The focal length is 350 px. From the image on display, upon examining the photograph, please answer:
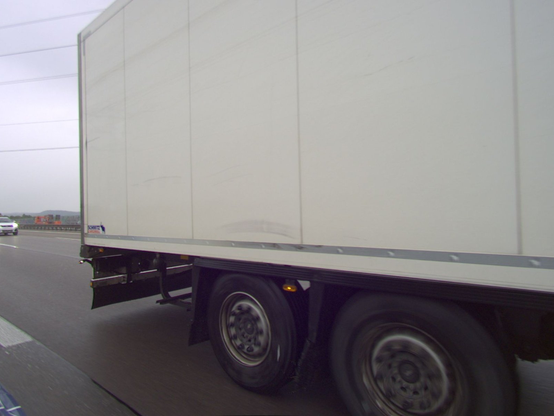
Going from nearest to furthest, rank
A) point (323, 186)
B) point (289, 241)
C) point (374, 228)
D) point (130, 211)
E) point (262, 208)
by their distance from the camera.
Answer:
point (374, 228)
point (323, 186)
point (289, 241)
point (262, 208)
point (130, 211)

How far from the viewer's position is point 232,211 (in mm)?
2807

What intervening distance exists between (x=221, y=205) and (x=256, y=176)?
439mm

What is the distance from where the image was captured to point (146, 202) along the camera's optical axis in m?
3.59

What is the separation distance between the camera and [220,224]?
2.88 metres

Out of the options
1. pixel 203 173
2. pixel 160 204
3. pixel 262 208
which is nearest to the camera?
pixel 262 208

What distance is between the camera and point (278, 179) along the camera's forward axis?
8.12ft

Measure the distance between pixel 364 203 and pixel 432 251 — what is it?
458 millimetres

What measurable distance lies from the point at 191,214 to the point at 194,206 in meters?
0.08

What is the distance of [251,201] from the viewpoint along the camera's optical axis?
2.62 m

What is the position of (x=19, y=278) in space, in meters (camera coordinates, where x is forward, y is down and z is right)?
(8.61, 1.77, -6.64)

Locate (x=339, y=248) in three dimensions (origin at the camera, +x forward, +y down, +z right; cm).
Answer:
(211, 24, 38)

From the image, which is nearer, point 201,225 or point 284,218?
point 284,218

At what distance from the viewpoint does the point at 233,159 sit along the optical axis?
270cm

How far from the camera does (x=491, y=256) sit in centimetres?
164

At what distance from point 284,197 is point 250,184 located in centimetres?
37

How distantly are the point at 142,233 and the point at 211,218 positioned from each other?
3.63 feet

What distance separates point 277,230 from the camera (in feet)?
8.24

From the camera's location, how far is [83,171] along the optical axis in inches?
177

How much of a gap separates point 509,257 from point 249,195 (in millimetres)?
1654

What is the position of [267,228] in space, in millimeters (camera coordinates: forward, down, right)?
(2562, 145, -74)

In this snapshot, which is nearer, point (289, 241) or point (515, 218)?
point (515, 218)
